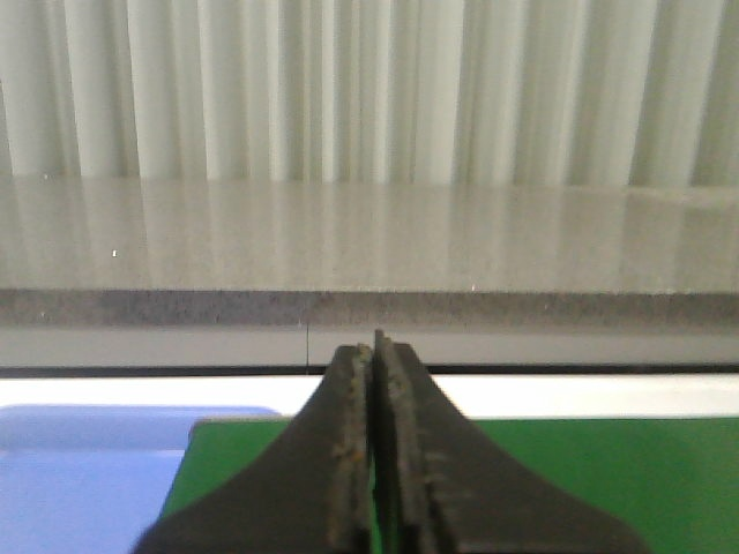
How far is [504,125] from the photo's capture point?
106.6cm

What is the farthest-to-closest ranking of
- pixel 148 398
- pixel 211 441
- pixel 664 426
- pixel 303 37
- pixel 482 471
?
pixel 303 37 → pixel 148 398 → pixel 664 426 → pixel 211 441 → pixel 482 471

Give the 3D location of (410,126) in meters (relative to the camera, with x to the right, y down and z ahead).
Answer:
(0.077, -0.242, 1.096)

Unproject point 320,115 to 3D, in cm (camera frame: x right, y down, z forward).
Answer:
(-9.6, -26.0, 108.7)

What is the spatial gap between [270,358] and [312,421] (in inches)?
20.47

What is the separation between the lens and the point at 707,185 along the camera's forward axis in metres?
1.117

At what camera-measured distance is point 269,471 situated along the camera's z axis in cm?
7.1

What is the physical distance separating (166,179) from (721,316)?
0.946 metres

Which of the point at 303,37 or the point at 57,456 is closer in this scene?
the point at 57,456

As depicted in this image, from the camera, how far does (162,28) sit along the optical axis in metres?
1.037

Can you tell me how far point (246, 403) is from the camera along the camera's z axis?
0.544m

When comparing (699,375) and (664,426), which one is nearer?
(664,426)

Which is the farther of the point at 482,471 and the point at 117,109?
the point at 117,109

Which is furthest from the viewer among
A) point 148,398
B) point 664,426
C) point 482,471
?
point 148,398

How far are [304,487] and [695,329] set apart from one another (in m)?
0.634

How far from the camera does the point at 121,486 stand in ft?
1.392

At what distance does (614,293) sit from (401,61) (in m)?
0.642

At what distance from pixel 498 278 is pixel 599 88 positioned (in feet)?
2.092

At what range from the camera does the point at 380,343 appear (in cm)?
12.0

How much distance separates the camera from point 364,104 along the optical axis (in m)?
1.082

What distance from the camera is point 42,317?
0.562m

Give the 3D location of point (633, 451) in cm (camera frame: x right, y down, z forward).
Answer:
(16.8, 12.8, 36.6)

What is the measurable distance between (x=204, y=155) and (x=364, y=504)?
1.109 metres
